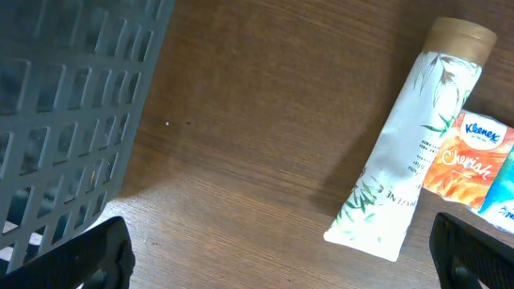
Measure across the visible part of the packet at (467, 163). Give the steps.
Actual span: about 7.8 cm
Endpoints: (448, 199), (492, 117)
Apparent span = sqrt((492 - 448)^2 + (199 - 117)^2) = 93 px
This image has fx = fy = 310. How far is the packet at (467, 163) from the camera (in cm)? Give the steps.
Depth = focal length * actual span / apparent span = 310 * 7.8 / 93 = 26.0 cm
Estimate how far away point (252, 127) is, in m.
0.30
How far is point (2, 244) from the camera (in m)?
0.17
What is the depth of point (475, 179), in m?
0.26
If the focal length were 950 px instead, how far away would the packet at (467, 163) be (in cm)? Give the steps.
Depth = focal length * actual span / apparent span = 950 * 7.8 / 93 = 79.7 cm
